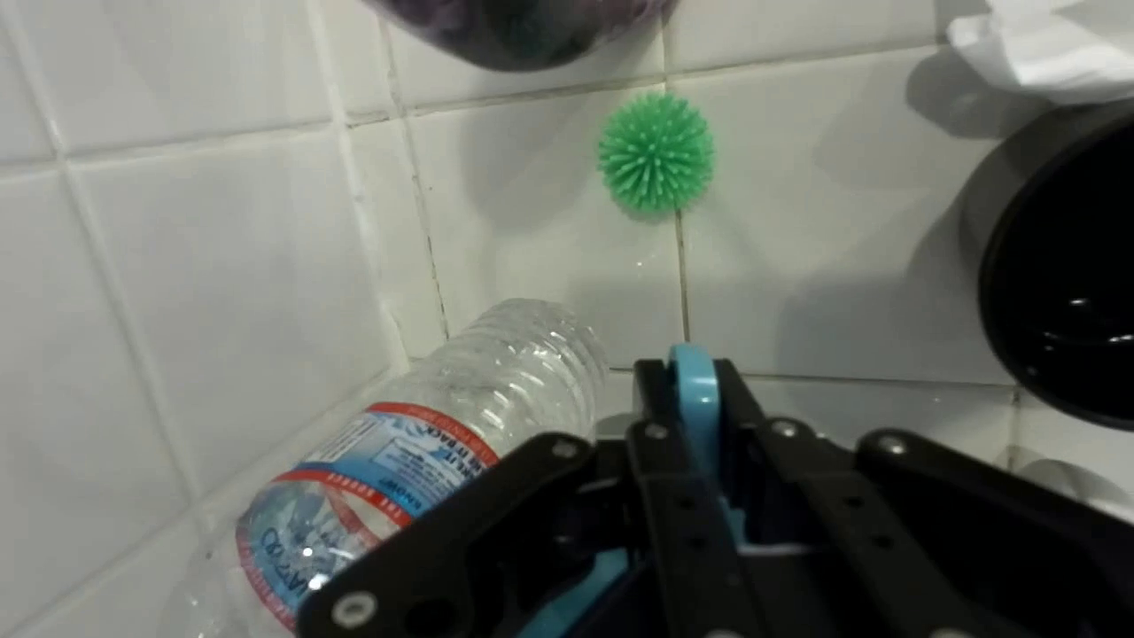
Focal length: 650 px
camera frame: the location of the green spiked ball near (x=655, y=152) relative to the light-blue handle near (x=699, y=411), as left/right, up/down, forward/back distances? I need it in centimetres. left 0.3, then up 7.5, then forward 5.7
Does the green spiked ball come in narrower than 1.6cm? no
